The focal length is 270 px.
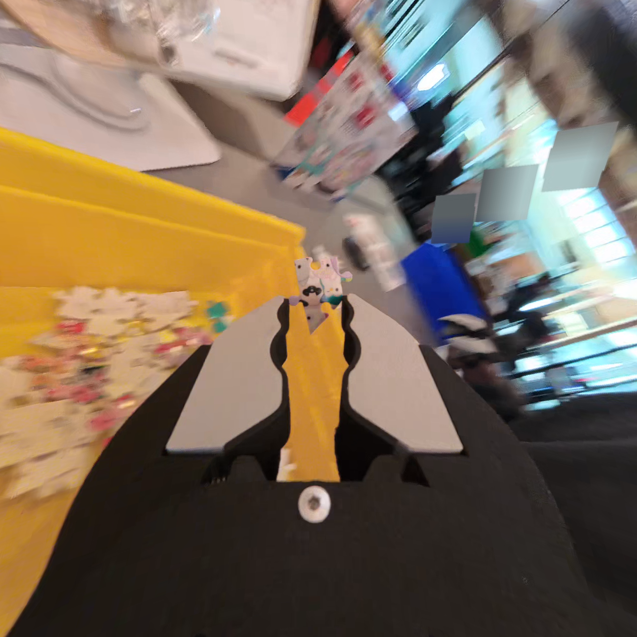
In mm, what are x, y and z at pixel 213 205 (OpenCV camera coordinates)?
(-67, -72, 171)

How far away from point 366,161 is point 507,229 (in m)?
4.039

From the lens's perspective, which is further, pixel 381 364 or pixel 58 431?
pixel 58 431

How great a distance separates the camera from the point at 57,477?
13.7cm

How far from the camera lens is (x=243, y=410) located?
0.071 meters

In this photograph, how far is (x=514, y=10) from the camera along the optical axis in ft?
11.559

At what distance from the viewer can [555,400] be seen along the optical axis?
2.885m

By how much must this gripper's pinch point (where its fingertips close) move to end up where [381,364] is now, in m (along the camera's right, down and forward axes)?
(0.021, 0.024, -0.058)

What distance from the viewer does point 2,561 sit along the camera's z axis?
0.119 metres

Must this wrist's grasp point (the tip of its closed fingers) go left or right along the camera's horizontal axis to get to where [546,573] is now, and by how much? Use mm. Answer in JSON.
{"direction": "right", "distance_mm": 39}

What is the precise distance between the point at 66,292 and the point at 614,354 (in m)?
5.213

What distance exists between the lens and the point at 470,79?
3.887 meters

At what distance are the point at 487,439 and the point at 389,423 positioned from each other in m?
0.023

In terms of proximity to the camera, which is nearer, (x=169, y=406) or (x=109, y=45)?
(x=169, y=406)

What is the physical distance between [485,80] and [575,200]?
2248 mm

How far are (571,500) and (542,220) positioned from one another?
526.3 cm

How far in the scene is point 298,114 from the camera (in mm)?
1860

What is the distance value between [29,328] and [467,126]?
5437 mm

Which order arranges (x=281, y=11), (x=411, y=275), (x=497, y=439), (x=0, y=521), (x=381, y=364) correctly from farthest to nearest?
1. (x=411, y=275)
2. (x=281, y=11)
3. (x=0, y=521)
4. (x=381, y=364)
5. (x=497, y=439)

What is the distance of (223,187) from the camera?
34.8cm

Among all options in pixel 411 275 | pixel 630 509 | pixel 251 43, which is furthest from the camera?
pixel 411 275

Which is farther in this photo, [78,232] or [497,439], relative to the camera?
[78,232]

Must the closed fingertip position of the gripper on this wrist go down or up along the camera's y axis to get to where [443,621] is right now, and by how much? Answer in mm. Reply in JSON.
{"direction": "down", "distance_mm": 52}

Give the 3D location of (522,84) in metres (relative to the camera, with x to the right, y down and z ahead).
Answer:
(2.817, -3.244, 3.699)

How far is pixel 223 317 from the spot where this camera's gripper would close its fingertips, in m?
0.144

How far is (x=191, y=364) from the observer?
0.085 metres

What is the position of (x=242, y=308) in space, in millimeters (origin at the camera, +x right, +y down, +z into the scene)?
(-78, -11, 273)
